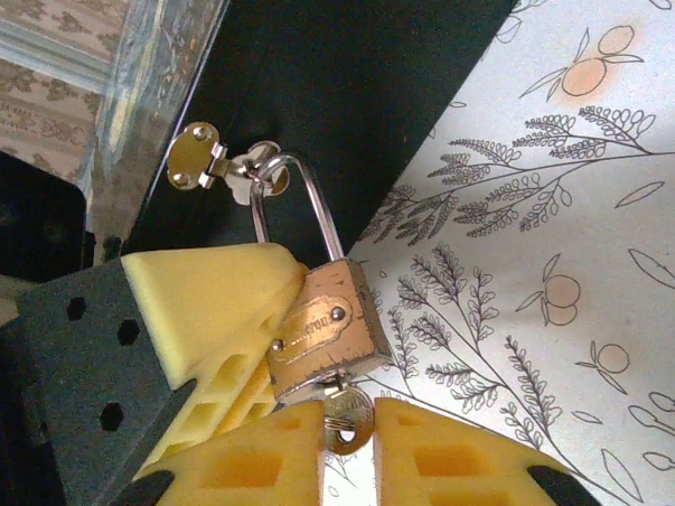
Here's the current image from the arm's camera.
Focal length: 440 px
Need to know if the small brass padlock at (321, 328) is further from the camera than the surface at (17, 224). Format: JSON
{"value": false}

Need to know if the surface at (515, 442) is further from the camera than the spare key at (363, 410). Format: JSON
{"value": false}

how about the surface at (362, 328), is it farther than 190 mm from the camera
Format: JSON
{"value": false}

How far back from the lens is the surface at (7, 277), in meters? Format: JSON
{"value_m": 0.136}

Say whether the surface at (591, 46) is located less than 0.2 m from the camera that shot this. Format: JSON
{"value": true}

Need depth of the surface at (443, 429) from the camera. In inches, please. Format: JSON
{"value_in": 2.9}

